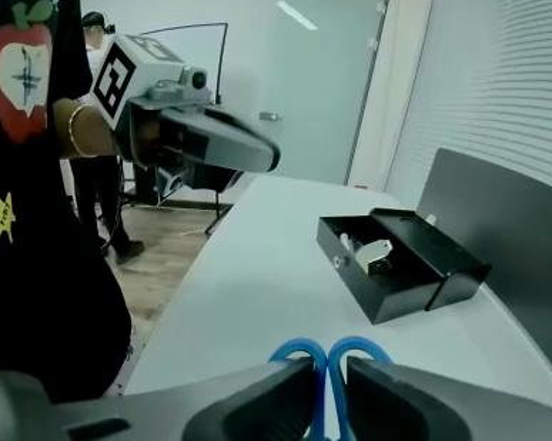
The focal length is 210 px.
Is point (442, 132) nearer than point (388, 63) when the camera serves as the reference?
Yes

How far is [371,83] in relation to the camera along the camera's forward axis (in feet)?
5.069

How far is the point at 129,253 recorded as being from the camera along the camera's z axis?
5.003 feet

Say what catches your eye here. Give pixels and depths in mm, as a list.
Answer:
- box [404, 263]: 339 mm

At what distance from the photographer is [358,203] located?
728 mm

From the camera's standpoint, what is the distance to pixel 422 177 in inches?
26.00

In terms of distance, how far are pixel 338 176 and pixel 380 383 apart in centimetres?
203.2

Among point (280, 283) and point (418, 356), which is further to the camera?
point (280, 283)

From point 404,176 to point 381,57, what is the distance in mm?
1321

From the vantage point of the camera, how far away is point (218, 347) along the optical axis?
0.222 metres

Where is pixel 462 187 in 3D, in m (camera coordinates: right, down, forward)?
(0.460, -0.102, 0.417)

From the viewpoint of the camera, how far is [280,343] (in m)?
0.229

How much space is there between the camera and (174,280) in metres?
1.355

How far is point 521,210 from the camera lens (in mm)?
240

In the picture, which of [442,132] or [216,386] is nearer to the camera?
[216,386]

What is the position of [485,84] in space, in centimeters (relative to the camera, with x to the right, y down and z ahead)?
(53.2, -40.7, 37.3)

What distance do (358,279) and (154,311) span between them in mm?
1223

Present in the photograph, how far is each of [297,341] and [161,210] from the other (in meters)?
2.498
